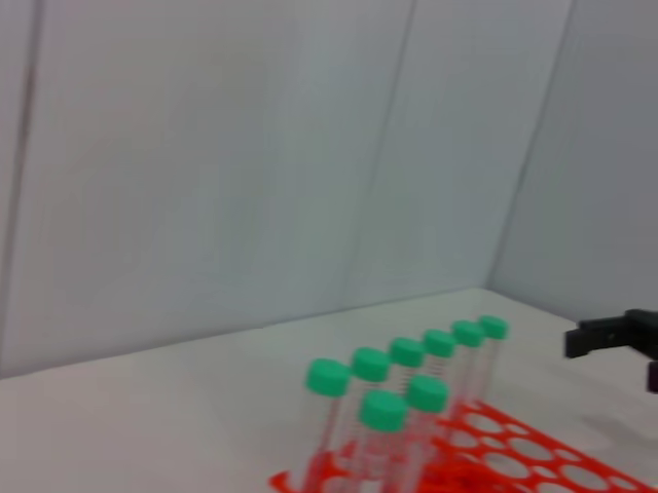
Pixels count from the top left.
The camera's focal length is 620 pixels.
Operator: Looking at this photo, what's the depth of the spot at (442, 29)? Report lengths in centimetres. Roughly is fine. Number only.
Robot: 71
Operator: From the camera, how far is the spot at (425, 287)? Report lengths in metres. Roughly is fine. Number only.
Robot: 0.88
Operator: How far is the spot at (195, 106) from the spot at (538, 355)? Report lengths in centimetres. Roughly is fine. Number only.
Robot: 50
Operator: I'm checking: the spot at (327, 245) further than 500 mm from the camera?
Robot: Yep
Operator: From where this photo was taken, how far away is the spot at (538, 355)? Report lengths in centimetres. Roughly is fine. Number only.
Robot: 75
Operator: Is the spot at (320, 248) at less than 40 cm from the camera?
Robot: Nope
